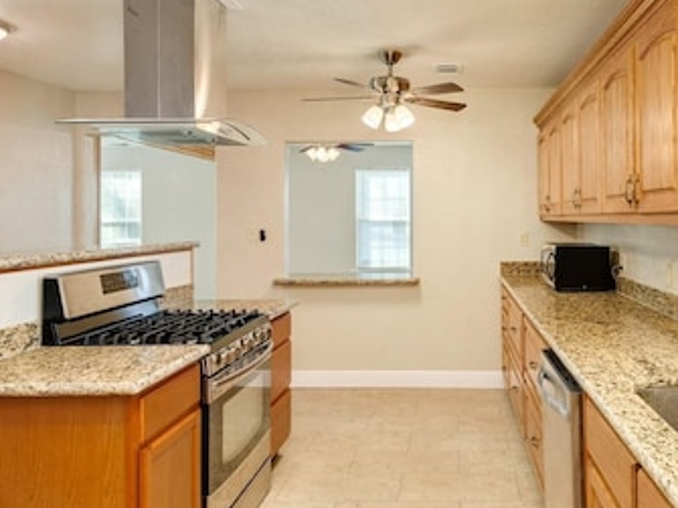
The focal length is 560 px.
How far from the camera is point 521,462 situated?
121 inches

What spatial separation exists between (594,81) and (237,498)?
2.48 m

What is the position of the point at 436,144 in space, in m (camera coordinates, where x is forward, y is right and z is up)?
(4.52, 0.82, 0.91)

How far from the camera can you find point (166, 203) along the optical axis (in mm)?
7488

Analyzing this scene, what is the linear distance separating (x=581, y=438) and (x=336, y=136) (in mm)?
3510

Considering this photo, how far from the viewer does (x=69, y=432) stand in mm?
1893

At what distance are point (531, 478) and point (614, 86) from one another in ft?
6.64

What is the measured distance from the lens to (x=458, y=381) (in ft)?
15.1

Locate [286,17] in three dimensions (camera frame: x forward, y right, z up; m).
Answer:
(3.13, -0.27, 1.31)

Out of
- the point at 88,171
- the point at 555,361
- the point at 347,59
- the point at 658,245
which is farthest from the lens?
the point at 88,171

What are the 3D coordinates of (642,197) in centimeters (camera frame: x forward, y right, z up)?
(189, 113, 21)

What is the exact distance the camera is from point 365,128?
15.2ft

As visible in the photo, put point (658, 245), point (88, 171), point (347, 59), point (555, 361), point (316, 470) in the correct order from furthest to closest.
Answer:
point (88, 171), point (347, 59), point (316, 470), point (658, 245), point (555, 361)

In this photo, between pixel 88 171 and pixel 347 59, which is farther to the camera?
pixel 88 171

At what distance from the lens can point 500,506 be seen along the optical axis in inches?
104

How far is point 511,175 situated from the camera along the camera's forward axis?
14.5ft

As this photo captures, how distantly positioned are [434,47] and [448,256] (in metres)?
1.77

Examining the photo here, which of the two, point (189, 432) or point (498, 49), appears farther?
point (498, 49)

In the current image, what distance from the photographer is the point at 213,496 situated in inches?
92.5

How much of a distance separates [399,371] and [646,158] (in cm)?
322

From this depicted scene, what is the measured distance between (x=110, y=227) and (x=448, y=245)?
4.92 m

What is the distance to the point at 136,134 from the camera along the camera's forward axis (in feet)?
9.47
